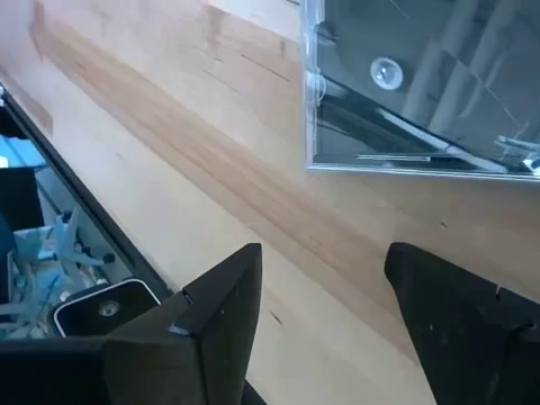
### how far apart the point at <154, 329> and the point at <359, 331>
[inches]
about 3.1 inches

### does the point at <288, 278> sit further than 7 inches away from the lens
no

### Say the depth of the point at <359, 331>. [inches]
about 4.7 inches

